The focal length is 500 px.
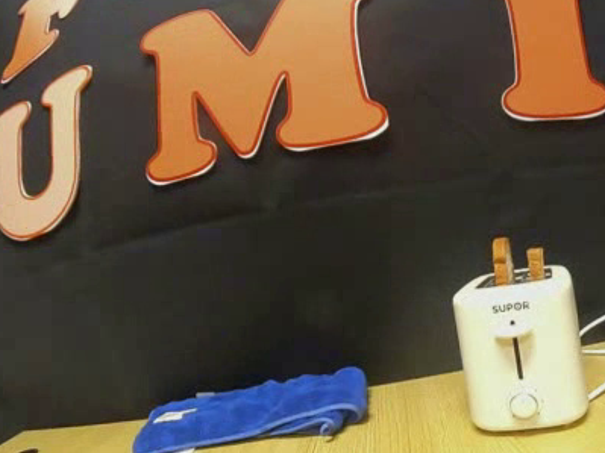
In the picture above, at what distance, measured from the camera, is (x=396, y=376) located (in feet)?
2.28

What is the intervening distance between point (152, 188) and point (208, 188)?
3.97 inches

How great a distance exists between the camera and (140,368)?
77.5 cm

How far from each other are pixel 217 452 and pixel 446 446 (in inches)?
11.99

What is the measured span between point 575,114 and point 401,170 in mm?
279

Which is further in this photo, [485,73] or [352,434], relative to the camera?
[485,73]

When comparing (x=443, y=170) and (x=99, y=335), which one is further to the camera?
(x=99, y=335)

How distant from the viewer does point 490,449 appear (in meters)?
0.39

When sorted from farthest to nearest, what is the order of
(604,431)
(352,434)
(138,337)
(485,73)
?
(138,337) → (485,73) → (352,434) → (604,431)

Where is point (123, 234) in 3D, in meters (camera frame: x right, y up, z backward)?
(-0.302, 0.001, -0.762)

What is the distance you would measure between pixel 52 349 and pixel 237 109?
58.6 centimetres

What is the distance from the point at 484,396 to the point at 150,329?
1.833 ft

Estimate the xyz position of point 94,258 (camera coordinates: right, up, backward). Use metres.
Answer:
(-0.366, -0.040, -0.777)

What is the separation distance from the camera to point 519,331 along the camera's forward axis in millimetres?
397

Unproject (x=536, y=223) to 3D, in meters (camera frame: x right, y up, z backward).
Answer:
(0.335, 0.014, -0.636)

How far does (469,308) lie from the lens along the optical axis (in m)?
0.44

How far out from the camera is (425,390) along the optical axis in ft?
2.03

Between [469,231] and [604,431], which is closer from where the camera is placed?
[604,431]

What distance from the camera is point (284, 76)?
68.8 centimetres

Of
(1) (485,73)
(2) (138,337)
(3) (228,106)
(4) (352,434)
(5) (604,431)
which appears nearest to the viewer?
(5) (604,431)

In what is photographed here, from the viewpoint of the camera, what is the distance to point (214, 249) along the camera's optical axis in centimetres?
73.1

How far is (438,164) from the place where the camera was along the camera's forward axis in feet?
2.16

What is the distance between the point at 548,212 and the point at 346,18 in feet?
1.49
